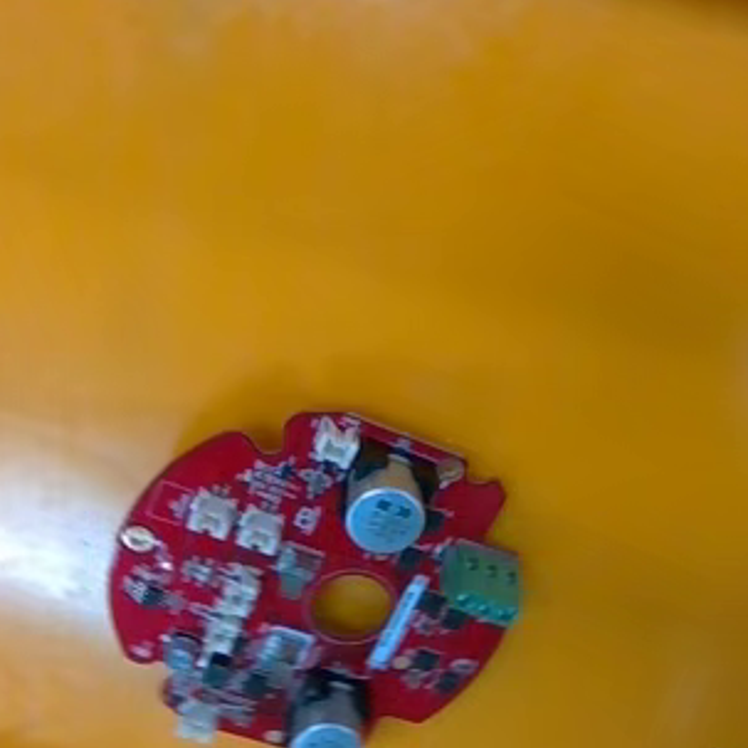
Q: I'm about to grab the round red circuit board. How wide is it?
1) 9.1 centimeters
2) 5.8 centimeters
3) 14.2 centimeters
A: 1)
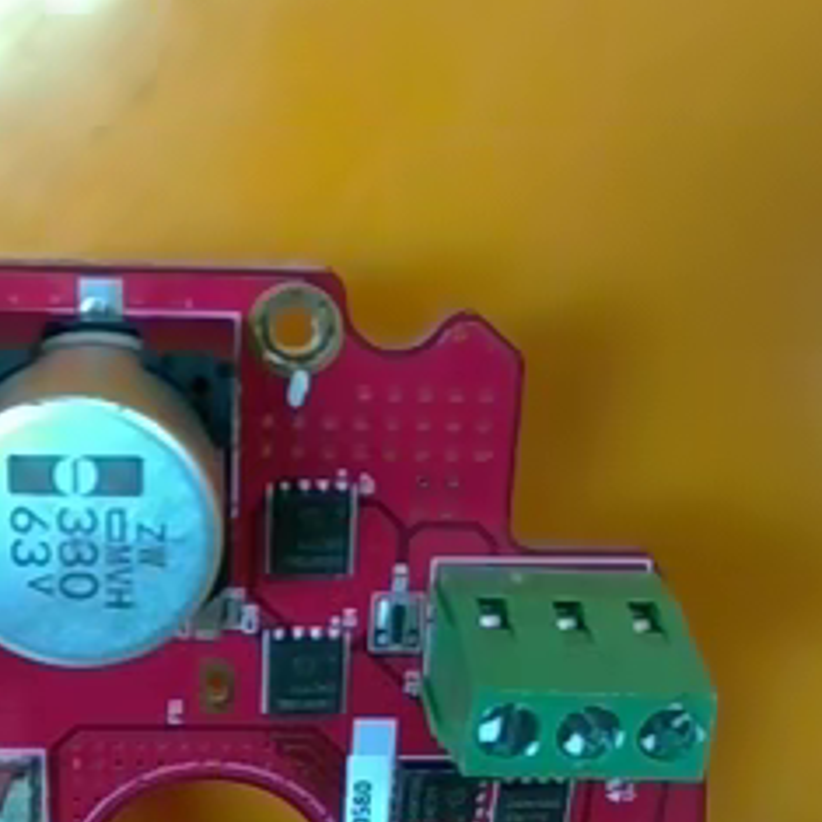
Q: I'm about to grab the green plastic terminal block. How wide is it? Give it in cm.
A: 1.9 centimeters
